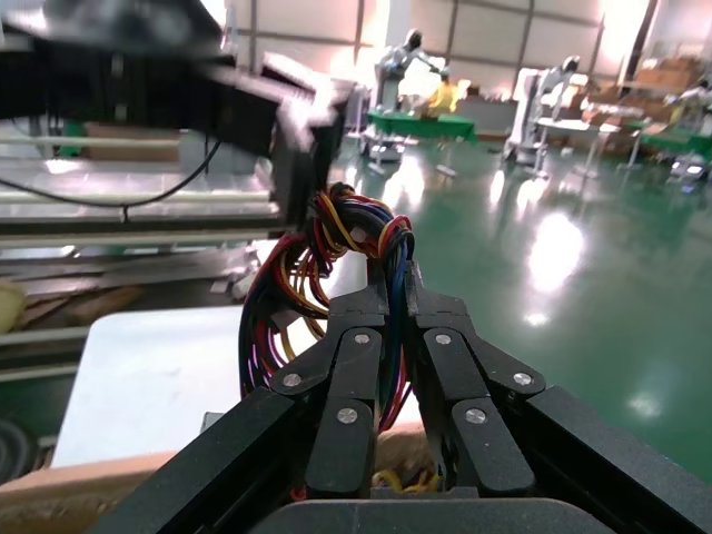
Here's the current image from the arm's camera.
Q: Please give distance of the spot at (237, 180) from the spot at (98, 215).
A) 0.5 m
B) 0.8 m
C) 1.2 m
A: A
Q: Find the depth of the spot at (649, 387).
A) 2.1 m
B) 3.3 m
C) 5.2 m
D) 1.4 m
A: A
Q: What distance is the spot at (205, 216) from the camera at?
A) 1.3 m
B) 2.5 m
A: A
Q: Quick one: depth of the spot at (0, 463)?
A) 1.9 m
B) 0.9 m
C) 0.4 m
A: B
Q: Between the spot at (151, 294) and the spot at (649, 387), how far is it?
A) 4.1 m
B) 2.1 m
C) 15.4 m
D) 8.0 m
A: B
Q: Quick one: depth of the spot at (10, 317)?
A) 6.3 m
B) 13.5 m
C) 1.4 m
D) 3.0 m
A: C
